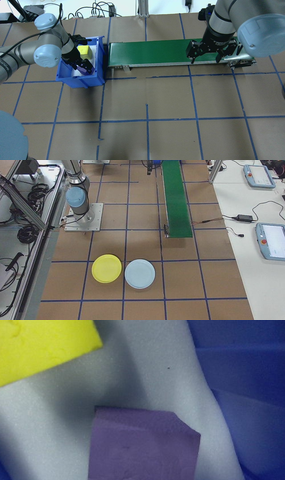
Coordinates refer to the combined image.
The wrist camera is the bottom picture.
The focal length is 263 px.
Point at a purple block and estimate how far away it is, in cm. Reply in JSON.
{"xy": [139, 468], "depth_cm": 14.5}
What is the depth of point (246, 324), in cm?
12.3
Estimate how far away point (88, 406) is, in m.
0.198
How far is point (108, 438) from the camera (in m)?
0.140
